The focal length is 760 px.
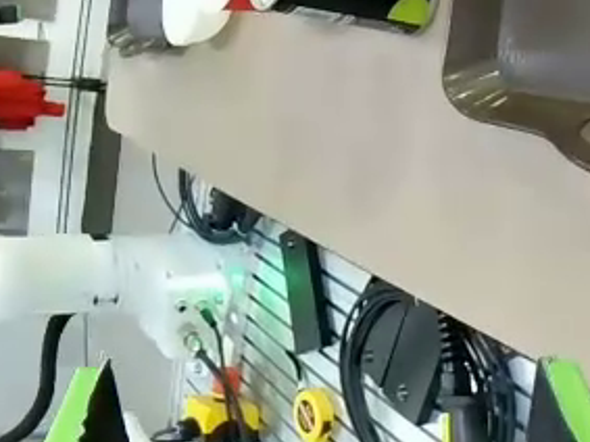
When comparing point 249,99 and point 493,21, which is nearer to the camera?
point 493,21

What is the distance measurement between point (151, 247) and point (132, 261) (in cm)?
3.7

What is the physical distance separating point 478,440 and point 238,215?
20.58 inches

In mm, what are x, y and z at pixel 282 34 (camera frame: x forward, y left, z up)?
(662, 12, 166)

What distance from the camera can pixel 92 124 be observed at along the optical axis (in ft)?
14.178

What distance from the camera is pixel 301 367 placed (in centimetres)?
90.8

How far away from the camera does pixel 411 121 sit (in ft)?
1.642

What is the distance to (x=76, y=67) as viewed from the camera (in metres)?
4.202

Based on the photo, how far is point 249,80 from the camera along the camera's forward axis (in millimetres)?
718

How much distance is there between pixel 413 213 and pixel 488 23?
0.139 metres

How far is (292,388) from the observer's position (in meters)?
0.931

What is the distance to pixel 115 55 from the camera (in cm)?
115.7

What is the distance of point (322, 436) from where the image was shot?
84.7 centimetres

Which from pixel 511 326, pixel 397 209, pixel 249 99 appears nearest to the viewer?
pixel 511 326

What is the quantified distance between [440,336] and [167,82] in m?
0.478

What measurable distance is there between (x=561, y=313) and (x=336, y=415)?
0.496 metres

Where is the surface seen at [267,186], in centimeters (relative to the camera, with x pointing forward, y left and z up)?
(68.1, 2.4, 3.1)

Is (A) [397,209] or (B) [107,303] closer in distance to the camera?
(A) [397,209]

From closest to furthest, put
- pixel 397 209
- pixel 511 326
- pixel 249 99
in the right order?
pixel 511 326, pixel 397 209, pixel 249 99

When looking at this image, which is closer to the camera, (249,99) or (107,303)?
(249,99)

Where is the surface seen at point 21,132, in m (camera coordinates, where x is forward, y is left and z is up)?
(4.139, 1.571, 0.492)

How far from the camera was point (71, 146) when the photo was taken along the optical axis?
4.303 meters

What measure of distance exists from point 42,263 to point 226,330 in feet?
0.877
